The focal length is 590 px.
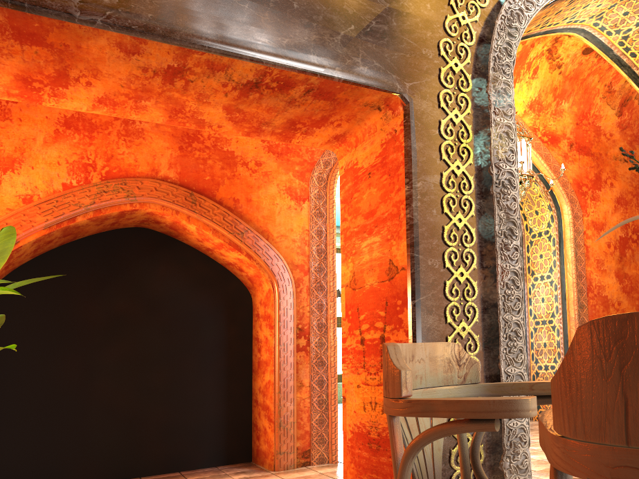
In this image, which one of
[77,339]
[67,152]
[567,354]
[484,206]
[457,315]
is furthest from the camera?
[77,339]

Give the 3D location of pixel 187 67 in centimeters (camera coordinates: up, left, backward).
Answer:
(91, 69, -350)

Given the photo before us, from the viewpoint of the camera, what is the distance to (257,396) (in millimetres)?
6814

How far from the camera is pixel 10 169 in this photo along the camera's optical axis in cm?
595

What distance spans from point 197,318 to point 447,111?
4.22 m

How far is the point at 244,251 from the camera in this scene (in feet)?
21.3

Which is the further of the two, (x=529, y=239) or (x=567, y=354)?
(x=529, y=239)

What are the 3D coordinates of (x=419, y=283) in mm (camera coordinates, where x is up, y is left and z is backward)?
(-259, -589, -3490)

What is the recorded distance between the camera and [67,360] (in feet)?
21.4

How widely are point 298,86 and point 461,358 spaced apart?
2.12 metres

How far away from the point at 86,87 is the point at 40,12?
0.74 m

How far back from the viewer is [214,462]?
676cm

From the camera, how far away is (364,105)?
3.88 meters

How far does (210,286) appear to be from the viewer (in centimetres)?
712

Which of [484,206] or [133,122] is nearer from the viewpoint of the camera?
[484,206]

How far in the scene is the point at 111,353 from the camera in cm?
666

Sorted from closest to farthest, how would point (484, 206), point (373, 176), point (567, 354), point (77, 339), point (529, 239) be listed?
point (567, 354), point (484, 206), point (373, 176), point (77, 339), point (529, 239)

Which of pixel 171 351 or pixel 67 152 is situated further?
pixel 171 351

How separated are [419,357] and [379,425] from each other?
1.86m

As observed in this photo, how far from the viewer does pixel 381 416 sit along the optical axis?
373 cm

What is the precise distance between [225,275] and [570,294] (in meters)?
4.67

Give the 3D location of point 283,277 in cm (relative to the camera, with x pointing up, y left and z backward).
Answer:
(-41, 36, -654)

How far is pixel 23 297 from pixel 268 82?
162 inches
